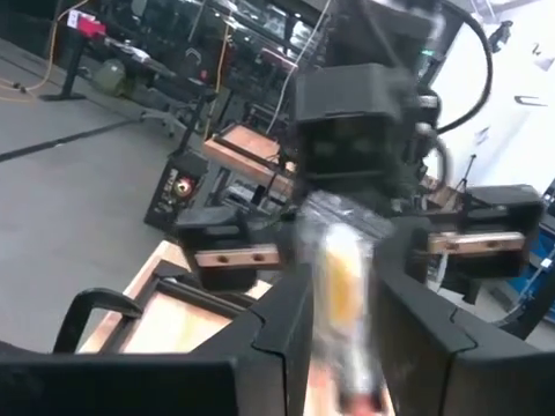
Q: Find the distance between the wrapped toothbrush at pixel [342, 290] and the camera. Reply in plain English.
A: About 0.10 m.
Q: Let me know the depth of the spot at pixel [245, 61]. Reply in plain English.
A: 4.55 m from the camera.
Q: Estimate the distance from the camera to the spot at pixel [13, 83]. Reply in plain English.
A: It's about 3.87 m away.
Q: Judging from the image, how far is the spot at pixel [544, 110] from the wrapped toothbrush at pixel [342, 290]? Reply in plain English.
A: Best guess: 5.11 m.
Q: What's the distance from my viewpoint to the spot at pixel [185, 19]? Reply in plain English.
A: Looks like 4.41 m.
